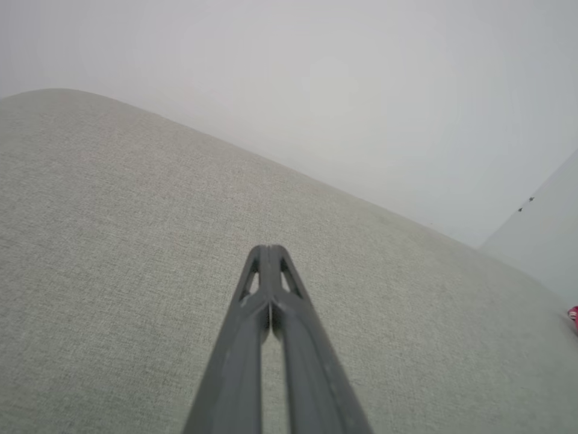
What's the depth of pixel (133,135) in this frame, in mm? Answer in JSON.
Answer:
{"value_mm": 373}
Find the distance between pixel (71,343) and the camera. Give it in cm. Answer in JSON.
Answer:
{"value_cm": 16.2}
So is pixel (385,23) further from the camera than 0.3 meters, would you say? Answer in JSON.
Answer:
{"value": true}
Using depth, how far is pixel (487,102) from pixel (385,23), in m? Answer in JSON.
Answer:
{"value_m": 0.281}
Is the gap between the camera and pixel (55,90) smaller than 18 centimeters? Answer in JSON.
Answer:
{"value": false}
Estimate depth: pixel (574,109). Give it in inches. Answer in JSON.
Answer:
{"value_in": 25.8}
